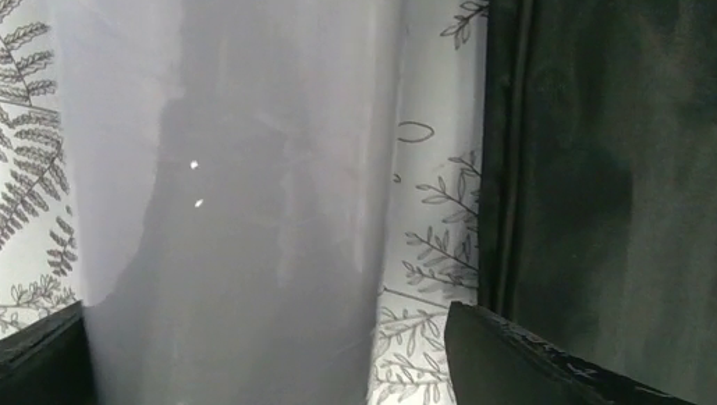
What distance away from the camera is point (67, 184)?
162mm

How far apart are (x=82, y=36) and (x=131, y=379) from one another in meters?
0.068

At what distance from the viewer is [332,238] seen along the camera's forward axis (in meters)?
0.121

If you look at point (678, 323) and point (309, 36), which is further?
point (678, 323)

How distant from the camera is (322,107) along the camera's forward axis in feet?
0.371

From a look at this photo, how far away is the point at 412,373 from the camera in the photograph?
0.553 ft

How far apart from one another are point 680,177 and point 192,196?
0.109m

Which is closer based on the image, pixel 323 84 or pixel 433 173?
pixel 323 84

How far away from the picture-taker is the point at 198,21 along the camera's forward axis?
0.101 metres

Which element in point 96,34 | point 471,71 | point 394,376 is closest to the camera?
point 96,34

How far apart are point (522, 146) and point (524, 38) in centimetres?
2.4

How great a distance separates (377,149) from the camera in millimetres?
129

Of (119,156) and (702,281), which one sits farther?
(702,281)

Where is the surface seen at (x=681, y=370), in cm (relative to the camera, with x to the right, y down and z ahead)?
(8.2, 4.3, 16.0)

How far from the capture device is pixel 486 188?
14.7 cm

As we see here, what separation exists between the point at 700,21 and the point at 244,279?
107 mm

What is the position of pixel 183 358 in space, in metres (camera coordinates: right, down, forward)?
(-0.036, 0.032, 0.116)

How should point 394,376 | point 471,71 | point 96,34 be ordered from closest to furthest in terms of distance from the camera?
point 96,34 < point 471,71 < point 394,376

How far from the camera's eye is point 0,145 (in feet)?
0.524

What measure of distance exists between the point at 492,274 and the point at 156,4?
100 millimetres

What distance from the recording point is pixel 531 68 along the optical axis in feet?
0.446

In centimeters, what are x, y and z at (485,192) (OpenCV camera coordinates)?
(2.9, -0.2, 14.7)
